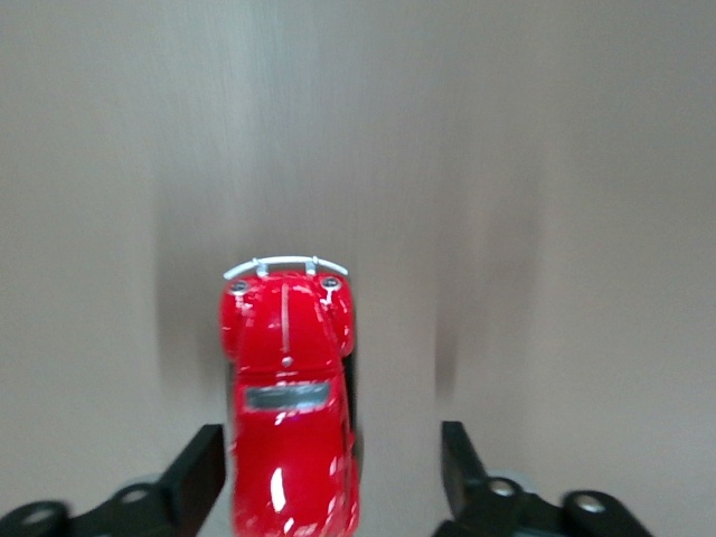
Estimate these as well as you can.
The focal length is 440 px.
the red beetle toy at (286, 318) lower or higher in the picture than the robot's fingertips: Higher.
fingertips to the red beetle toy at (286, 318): 5.6 cm.
